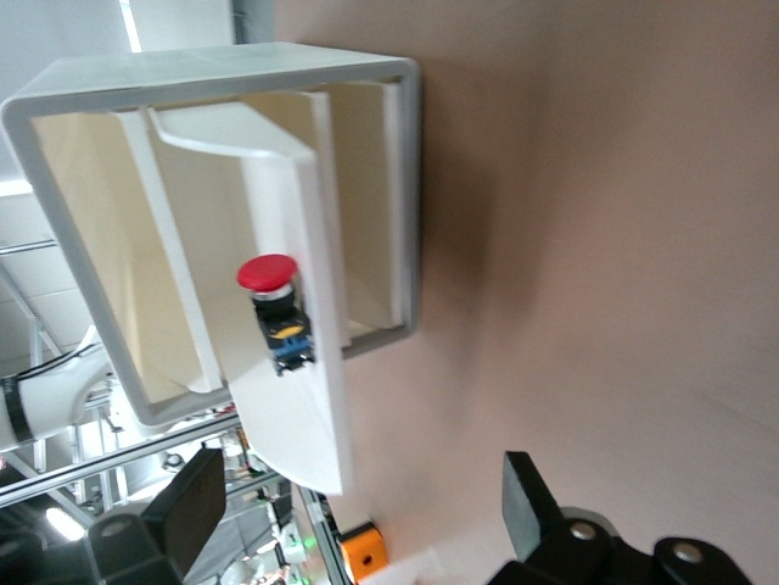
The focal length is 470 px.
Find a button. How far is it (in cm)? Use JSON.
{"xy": [278, 311], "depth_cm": 30.4}
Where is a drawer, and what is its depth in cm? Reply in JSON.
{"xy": [303, 172], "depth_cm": 22.8}
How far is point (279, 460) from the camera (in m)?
0.397
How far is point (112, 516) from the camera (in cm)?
10.7
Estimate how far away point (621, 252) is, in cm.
25.9
